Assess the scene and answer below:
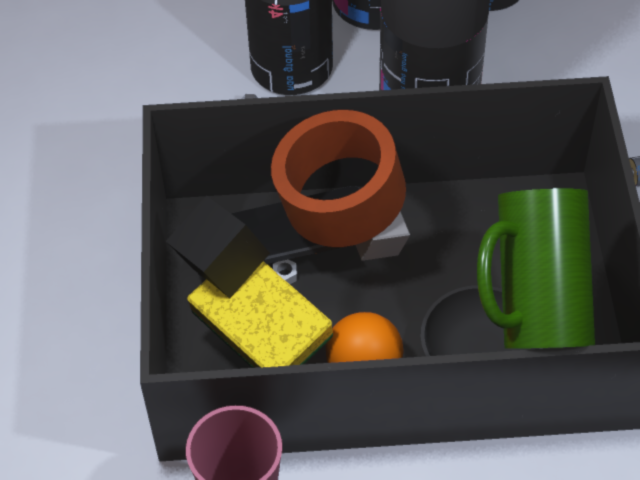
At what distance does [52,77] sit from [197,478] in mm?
506

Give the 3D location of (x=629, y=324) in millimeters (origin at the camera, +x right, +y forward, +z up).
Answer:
(243, 1129, -66)

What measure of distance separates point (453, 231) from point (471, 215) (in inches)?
0.92

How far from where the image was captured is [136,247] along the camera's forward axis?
123.0 cm

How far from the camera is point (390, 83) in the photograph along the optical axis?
1.208m

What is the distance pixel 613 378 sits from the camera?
1051mm

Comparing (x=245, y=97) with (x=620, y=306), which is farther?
(x=245, y=97)

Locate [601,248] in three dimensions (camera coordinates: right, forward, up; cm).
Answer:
(23.7, 121.3, -0.7)

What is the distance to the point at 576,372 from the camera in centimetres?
104.0

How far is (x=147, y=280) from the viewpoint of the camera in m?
1.064

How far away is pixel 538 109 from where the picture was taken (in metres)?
1.191

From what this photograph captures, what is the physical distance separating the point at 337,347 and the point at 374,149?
161 mm

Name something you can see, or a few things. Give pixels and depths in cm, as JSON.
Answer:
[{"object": "mug", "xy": [540, 269], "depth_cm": 101.7}, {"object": "nut", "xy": [286, 266], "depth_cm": 120.6}]

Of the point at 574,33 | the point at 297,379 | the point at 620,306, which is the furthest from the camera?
the point at 574,33

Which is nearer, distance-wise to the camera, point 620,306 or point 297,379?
point 297,379

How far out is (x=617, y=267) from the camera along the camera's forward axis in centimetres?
115.8

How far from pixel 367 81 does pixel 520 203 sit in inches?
13.67

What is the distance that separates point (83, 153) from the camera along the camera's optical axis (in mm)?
1292
